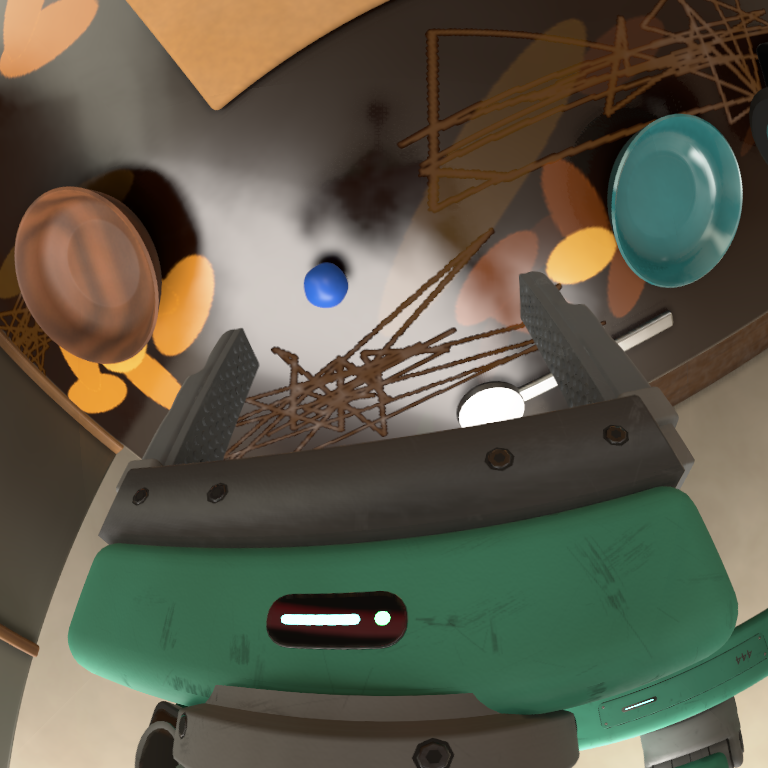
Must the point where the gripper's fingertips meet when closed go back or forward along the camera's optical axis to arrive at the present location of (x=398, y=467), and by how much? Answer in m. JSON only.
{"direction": "back", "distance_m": 0.088}

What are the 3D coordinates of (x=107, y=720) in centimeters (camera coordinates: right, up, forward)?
(-66.8, -81.3, 51.2)

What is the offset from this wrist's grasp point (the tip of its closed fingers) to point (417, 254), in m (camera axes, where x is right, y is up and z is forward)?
(0.021, 0.051, 0.069)

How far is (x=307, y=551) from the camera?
0.05m

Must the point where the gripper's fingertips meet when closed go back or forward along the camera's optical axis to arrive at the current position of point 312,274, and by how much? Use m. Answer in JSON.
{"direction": "forward", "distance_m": 0.057}

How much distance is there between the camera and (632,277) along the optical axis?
0.737 feet

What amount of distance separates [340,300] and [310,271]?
24mm

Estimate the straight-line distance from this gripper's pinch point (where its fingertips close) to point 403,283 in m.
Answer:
0.09

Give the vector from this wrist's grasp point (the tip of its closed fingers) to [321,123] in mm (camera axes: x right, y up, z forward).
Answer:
(-31, 111, 20)

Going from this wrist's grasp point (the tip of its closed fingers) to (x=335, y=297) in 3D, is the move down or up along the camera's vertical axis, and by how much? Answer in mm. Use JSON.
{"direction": "up", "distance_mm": 23}

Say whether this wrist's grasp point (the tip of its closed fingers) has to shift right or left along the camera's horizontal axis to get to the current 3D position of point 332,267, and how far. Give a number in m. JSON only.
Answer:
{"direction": "left", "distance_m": 0.027}

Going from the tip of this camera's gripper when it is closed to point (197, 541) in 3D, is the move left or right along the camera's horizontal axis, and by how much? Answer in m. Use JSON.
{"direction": "left", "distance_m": 0.030}

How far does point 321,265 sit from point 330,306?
0.079ft

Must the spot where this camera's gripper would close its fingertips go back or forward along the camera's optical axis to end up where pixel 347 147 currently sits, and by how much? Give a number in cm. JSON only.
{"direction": "forward", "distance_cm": 2.9}

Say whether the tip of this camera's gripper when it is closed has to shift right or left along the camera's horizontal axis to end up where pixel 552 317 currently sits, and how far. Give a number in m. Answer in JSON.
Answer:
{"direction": "right", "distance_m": 0.053}

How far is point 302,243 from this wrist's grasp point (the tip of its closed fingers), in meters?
0.10

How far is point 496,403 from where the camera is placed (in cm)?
28.4

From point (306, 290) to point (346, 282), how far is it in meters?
0.02

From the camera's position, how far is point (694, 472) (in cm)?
110.5

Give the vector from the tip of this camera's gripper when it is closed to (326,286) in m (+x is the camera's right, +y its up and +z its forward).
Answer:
(-0.030, 0.028, 0.056)
